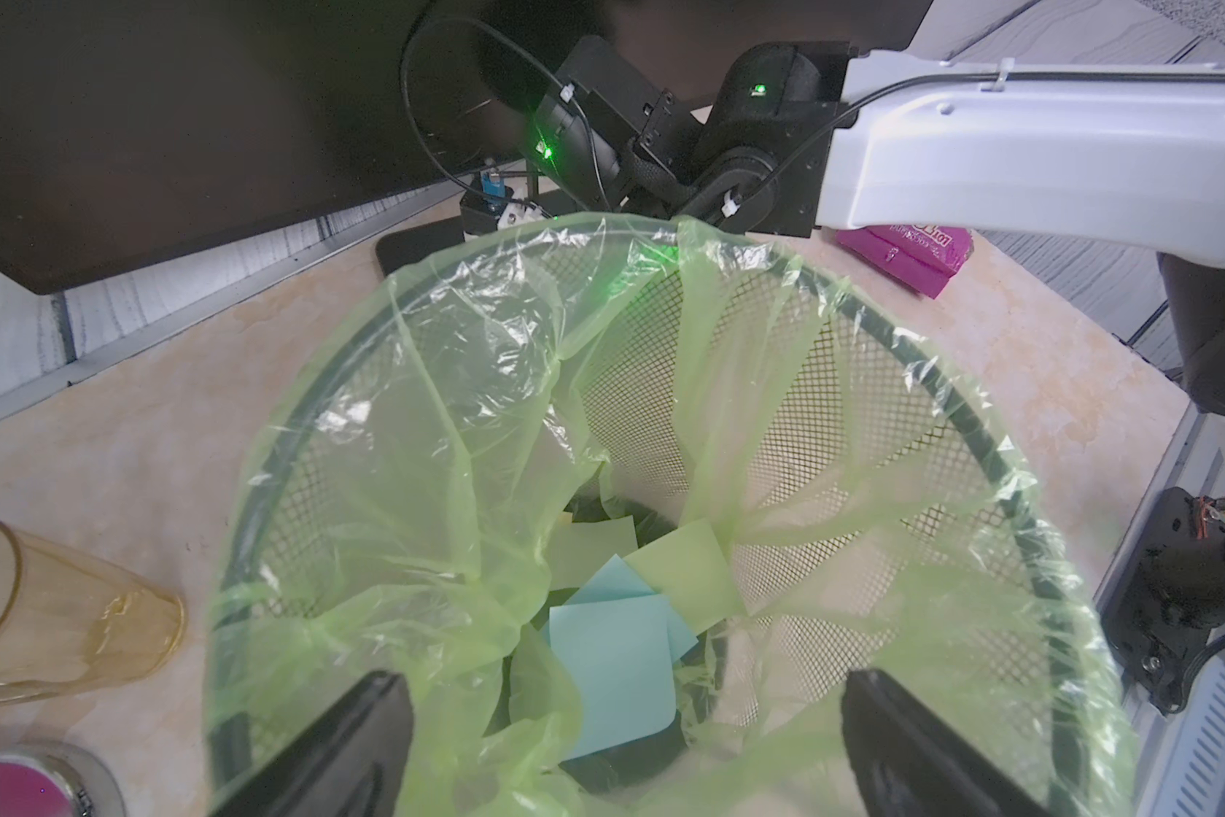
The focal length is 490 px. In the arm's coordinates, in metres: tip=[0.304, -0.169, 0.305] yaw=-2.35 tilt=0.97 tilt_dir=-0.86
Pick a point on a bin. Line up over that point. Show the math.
Bin: at (803, 410)
Spot straight below the gripper: (558, 676)
Offset right in the picture ≈ 0.090 m
Offset up in the picture ≈ 0.091 m
Picture right, in the arm's axes = (cos(yaw), sin(yaw)) = (cos(-2.35), sin(-2.35)) = (-0.703, -0.711)
Picture up, in the arm's axes = (-sin(yaw), cos(yaw)) = (0.711, -0.703)
Move = offset right · picture right + offset up · picture up = 0.090 · (-0.703, -0.711) + 0.091 · (0.711, -0.703) = (0.001, -0.128) m
Target = tip + move = (0.304, -0.169) + (0.001, -0.128) = (0.305, -0.297) m
Length of the move = √(0.001² + (-0.128)²) = 0.128 m
Lined up already (within 0.02 m)? 0.128 ≥ 0.02, so no
